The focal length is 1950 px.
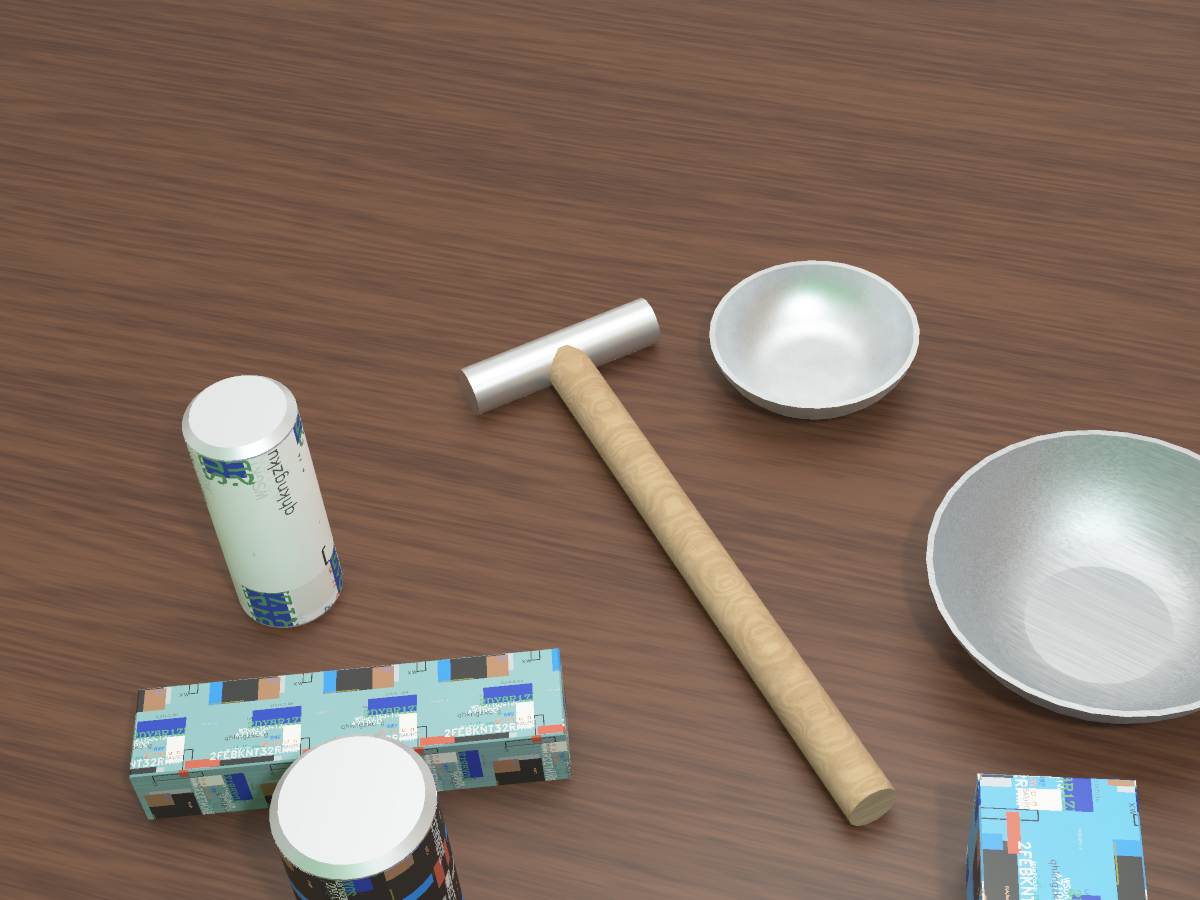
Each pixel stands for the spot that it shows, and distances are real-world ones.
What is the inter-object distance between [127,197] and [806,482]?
47.5cm

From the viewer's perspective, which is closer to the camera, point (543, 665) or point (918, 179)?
point (543, 665)

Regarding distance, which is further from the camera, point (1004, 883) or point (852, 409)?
point (852, 409)

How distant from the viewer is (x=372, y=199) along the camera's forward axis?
118.7 cm

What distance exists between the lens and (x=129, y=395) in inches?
42.89

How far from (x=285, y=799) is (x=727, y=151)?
1.880 feet

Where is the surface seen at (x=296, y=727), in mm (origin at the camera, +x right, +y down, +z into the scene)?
(-138, 126, 887)

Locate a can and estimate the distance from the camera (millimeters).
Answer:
(264,499), 897 millimeters

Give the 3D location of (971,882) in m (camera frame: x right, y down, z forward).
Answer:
(0.157, 0.183, 0.825)

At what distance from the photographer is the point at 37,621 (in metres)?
0.987

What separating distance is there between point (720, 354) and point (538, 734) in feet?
0.859

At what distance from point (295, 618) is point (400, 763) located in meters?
0.210

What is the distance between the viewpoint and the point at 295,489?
0.906 metres

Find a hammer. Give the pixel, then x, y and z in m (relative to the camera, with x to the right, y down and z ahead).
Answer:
[685, 537], at (0.042, 0.043, 0.963)

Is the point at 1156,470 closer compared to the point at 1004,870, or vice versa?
the point at 1004,870

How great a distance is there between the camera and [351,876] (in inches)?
29.23

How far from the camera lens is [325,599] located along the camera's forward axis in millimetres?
967

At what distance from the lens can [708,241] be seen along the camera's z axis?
44.94 inches

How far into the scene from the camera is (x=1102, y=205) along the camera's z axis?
113.9cm
